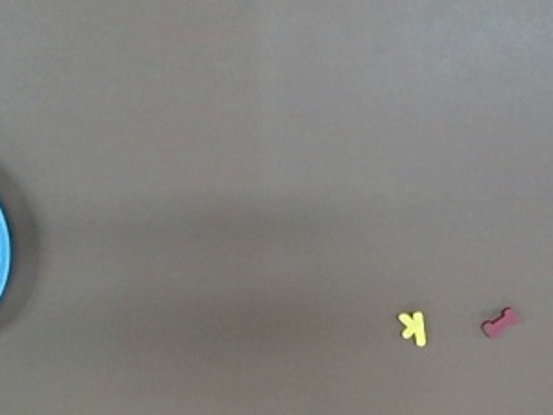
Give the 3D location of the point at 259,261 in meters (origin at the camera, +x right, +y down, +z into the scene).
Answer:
(-0.015, 0.050, 0.664)

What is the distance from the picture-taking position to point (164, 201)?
2.186 feet

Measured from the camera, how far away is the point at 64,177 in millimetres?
675

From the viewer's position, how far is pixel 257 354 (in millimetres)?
677

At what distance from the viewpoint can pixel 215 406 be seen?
0.691 metres

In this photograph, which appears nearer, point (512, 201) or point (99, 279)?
point (512, 201)

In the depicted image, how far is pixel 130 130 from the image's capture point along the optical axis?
0.660 m

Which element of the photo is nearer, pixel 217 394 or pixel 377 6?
pixel 377 6

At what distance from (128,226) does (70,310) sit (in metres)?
0.101

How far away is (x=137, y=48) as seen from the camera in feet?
2.127

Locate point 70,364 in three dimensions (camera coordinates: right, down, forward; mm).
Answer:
(-197, 152, 702)

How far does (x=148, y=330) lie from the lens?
0.687m

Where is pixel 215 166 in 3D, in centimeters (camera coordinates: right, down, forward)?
(-5.4, -3.7, 65.5)

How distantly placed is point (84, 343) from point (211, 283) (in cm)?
13.9

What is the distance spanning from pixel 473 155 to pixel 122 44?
331mm

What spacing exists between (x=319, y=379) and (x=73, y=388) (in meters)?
0.239

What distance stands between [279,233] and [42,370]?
0.882 ft

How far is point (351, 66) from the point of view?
2.053 ft

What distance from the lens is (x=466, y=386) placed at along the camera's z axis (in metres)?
0.656

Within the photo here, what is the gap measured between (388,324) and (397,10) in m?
0.288

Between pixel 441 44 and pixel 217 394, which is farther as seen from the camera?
pixel 217 394
